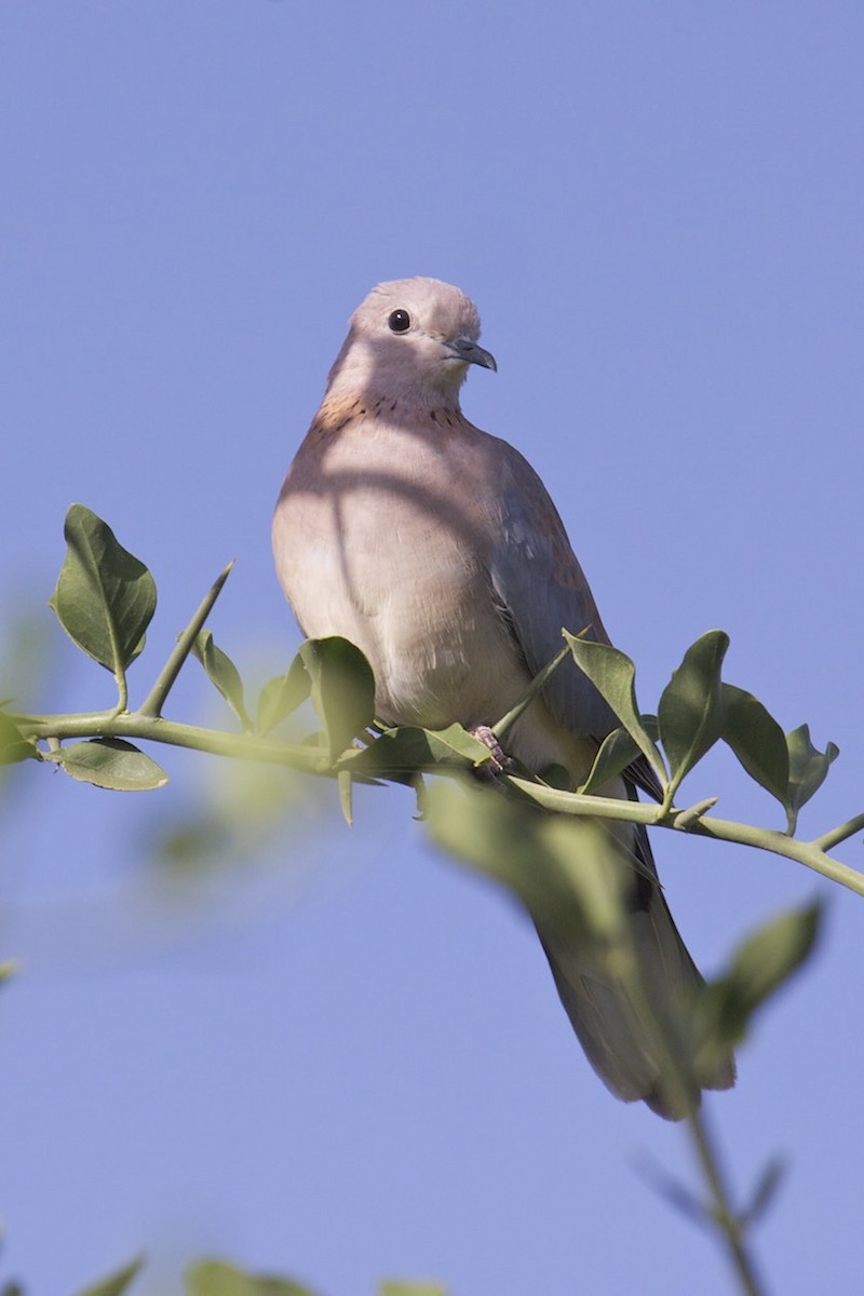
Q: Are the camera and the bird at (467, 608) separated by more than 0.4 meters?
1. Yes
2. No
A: 1.
